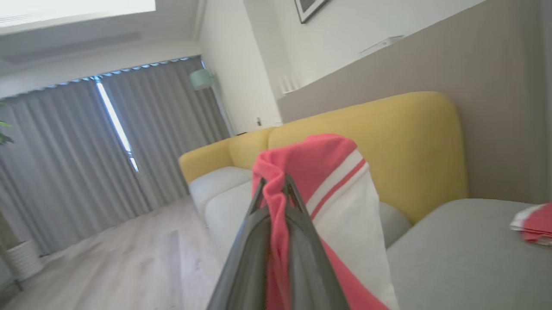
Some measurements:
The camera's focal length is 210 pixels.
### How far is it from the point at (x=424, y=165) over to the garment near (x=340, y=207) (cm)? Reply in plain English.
The distance is about 70.9 centimeters.

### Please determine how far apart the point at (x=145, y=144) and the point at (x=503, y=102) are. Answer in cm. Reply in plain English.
Around 368.1 centimeters, point to point.

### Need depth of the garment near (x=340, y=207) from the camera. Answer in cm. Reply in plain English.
I'd say 13.4 centimeters.

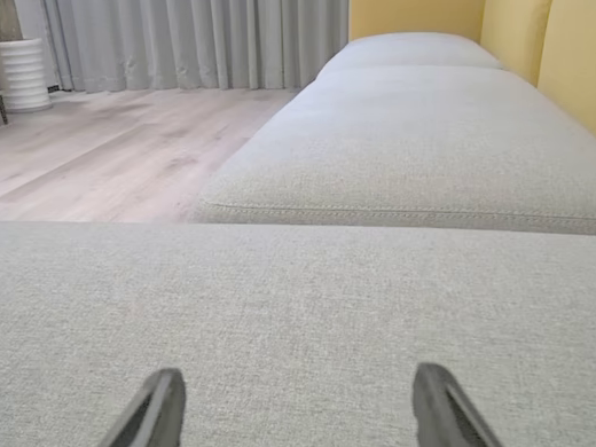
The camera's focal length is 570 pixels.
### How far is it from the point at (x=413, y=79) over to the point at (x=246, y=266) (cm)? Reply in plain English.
The distance is about 100.4 centimeters.

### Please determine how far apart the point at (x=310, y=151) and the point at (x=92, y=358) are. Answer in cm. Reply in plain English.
Around 52.7 centimeters, point to point.

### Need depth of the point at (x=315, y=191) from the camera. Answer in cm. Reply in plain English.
I'd say 67.1 centimeters.

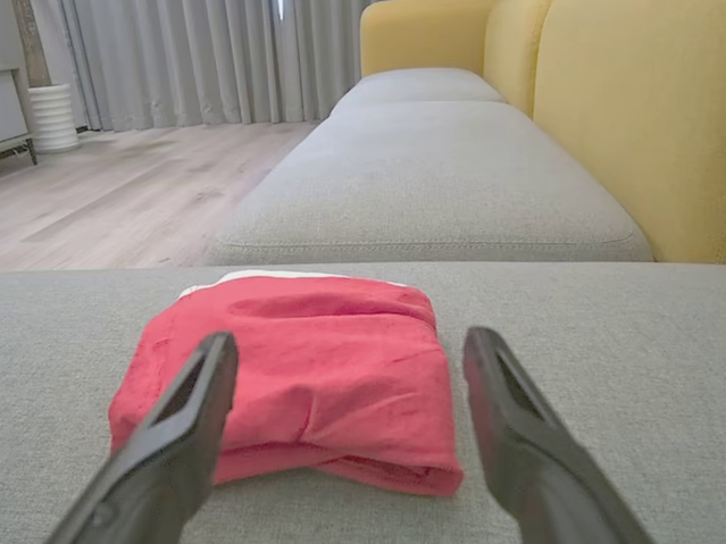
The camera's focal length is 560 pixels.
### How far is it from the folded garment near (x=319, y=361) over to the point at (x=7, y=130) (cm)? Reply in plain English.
The distance is about 314.0 centimeters.

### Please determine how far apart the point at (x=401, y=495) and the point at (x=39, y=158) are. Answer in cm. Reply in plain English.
Around 350.0 centimeters, point to point.

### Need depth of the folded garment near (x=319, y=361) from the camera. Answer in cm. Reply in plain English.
I'd say 25.0 centimeters.

